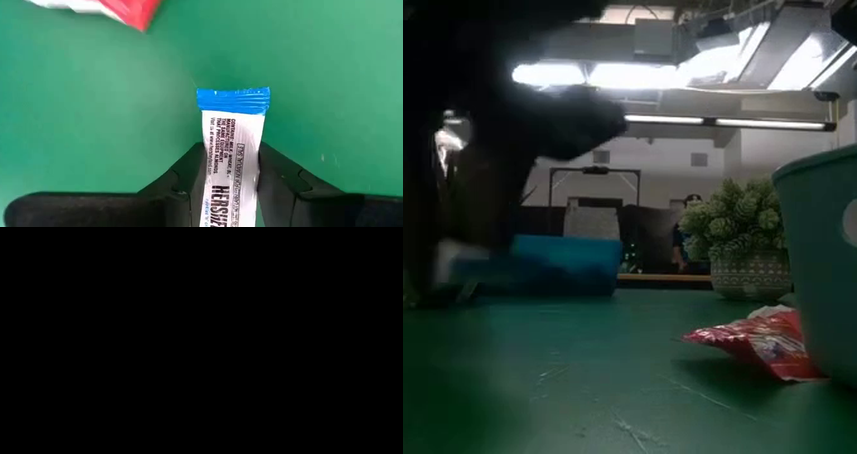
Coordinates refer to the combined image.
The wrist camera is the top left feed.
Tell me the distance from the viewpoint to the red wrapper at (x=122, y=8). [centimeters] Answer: 11.1
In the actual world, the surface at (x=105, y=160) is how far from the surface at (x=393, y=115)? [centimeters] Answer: 17.8
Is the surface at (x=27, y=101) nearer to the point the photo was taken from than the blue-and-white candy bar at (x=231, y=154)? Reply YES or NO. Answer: NO
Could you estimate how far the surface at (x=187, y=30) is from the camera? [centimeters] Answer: 12.3
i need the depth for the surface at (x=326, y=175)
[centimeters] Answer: 12.8
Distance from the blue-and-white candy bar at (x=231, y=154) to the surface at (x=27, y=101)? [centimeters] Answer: 13.3
